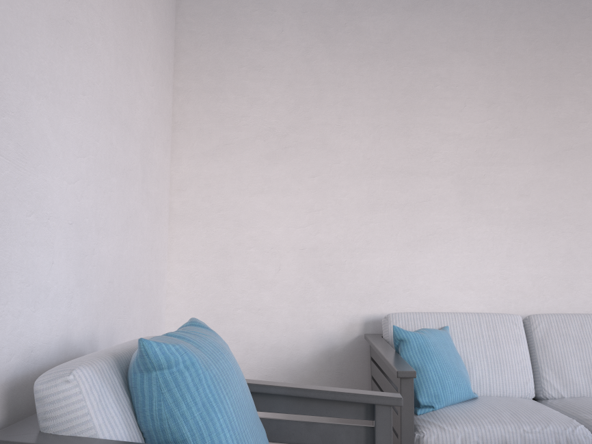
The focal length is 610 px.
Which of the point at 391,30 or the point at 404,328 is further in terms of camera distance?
the point at 391,30

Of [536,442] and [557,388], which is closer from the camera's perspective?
[536,442]

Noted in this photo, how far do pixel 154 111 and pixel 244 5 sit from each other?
0.91m

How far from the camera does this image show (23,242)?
131 centimetres

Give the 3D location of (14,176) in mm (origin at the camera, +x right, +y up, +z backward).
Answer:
(-588, 96, -1260)

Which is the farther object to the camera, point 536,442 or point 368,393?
point 536,442

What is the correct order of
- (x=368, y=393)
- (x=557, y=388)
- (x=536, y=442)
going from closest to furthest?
(x=368, y=393) → (x=536, y=442) → (x=557, y=388)

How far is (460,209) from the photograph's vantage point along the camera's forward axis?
3117 mm

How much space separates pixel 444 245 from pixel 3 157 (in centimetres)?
233

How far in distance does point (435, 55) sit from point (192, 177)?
1423 mm

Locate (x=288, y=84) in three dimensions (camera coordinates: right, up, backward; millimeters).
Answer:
(-41, 716, -3144)

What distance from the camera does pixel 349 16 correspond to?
3.19 m

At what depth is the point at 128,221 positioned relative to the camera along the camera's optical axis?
2.24 m

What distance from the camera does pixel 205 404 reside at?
1.25 metres

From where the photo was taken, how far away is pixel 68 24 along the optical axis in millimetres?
1557

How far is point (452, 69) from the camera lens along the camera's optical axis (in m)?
3.18

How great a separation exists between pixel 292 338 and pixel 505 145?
1480mm

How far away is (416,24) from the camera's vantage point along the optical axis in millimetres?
3196

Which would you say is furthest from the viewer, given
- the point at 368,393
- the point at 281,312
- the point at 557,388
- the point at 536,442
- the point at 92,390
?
the point at 281,312

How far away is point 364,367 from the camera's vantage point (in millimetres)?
3036

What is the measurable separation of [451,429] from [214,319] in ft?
4.22

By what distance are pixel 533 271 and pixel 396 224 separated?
735 mm

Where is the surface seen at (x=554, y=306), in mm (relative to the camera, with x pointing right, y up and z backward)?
(1306, -428, -3093)
